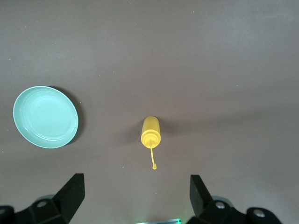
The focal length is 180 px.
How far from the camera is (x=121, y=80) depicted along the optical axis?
1.770 ft

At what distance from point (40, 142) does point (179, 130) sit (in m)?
0.45

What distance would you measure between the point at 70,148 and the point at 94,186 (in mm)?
163

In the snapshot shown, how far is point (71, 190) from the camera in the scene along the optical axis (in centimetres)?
12.5

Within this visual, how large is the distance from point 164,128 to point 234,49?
0.31 metres

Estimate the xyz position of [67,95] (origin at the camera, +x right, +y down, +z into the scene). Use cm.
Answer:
(-25.5, -5.4, 55.4)

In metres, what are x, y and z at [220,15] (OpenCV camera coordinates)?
(0.190, -0.267, 0.491)

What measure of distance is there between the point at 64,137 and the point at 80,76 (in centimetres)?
20.4

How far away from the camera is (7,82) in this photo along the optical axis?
54.7cm

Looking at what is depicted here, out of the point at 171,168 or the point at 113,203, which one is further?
the point at 113,203

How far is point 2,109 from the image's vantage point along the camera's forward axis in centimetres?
56.8

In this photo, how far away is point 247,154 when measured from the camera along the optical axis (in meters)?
0.59

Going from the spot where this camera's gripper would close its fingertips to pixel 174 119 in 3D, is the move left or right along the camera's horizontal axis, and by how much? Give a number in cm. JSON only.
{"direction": "right", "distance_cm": 8.5}

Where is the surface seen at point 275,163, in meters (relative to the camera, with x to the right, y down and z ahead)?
(0.420, 0.169, 0.601)

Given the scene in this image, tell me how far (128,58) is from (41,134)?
371 millimetres

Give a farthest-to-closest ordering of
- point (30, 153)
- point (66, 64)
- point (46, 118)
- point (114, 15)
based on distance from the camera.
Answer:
point (30, 153), point (46, 118), point (66, 64), point (114, 15)

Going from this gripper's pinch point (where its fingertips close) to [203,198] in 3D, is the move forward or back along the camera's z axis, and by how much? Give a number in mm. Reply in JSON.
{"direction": "back", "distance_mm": 50}

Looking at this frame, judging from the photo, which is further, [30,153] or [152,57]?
[30,153]

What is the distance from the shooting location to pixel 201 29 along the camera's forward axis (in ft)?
1.64

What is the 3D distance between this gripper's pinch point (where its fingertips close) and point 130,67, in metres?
0.42

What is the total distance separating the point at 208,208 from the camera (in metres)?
0.10

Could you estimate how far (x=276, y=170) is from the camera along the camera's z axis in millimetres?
607

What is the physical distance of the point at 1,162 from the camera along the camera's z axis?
61.7cm

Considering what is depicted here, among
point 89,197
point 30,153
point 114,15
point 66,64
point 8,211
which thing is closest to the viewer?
point 8,211

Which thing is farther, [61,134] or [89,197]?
[89,197]

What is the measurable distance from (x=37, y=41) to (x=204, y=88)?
507 mm

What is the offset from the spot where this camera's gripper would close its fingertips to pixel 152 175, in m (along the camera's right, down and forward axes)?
(0.017, 0.155, 0.456)
